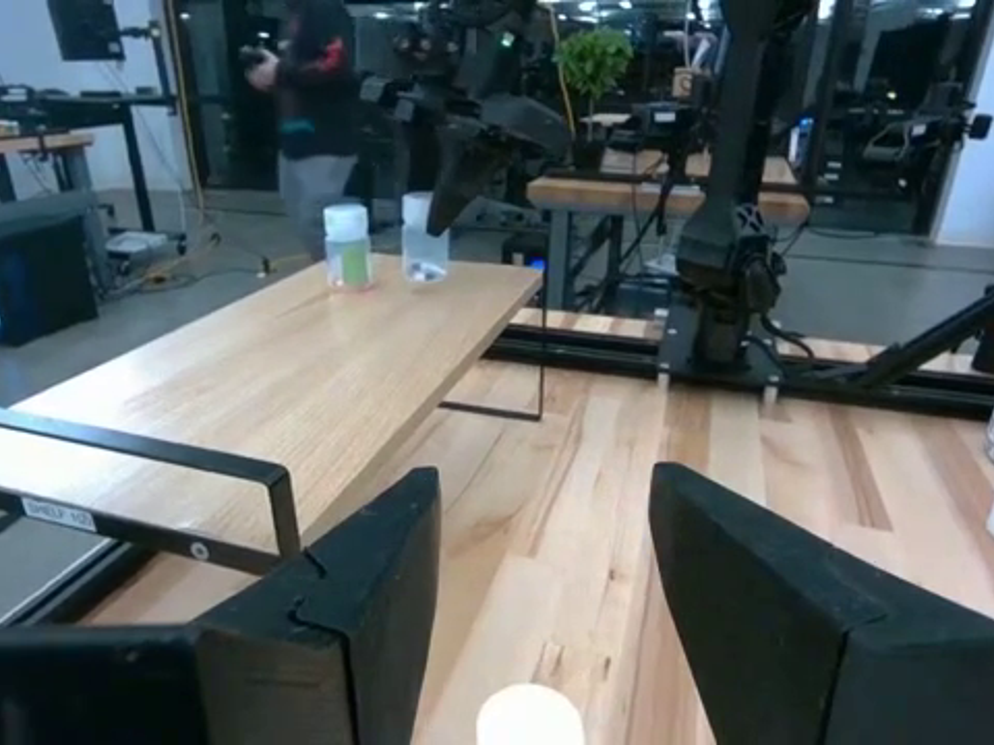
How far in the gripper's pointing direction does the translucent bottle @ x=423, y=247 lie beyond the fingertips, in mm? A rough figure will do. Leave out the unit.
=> 404
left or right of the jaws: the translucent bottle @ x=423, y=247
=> left
